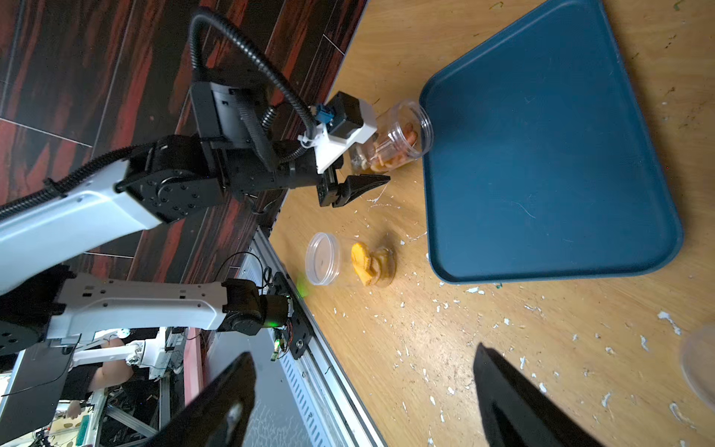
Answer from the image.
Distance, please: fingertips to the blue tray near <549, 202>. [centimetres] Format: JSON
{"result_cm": 27.1}

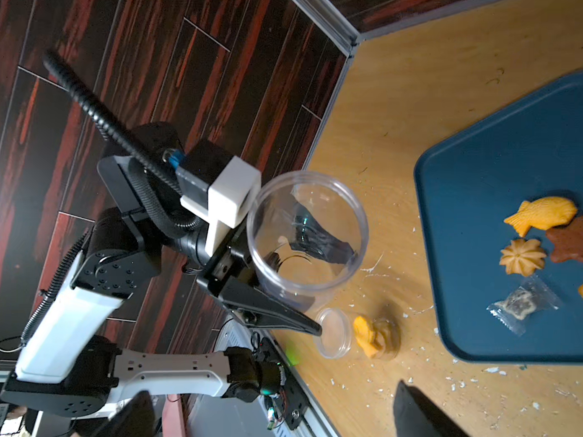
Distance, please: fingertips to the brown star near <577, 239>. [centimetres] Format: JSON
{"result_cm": 38.0}

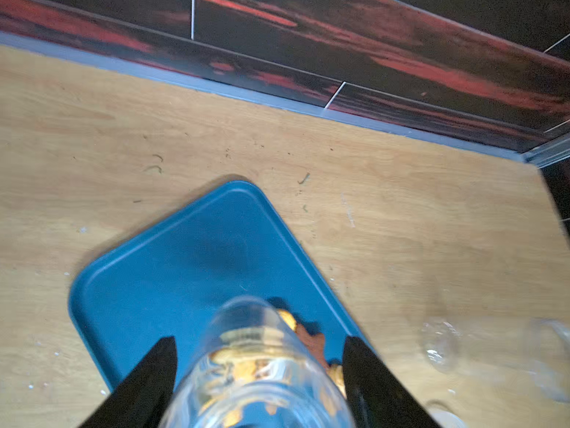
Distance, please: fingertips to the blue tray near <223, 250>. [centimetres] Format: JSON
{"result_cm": 19.0}

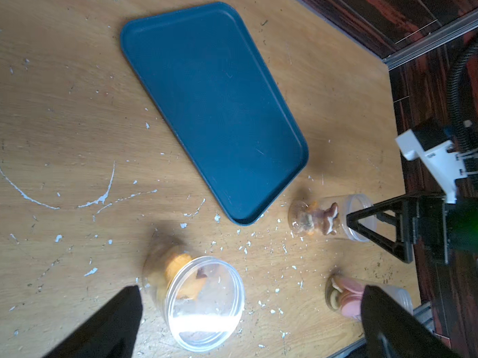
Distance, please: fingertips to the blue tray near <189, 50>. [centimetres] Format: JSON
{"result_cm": 35.0}

